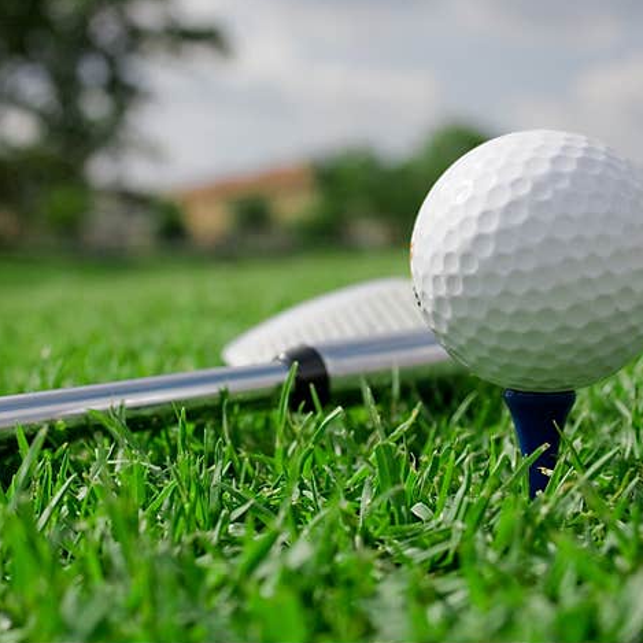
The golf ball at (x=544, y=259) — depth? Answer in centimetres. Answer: 21.8 centimetres.
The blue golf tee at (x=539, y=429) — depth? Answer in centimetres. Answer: 21.8 centimetres.
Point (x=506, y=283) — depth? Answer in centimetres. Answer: 21.8 centimetres.
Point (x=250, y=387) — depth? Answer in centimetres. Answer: 22.4 centimetres.
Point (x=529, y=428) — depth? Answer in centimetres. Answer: 21.8 centimetres.
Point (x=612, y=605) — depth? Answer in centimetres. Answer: 21.0 centimetres.
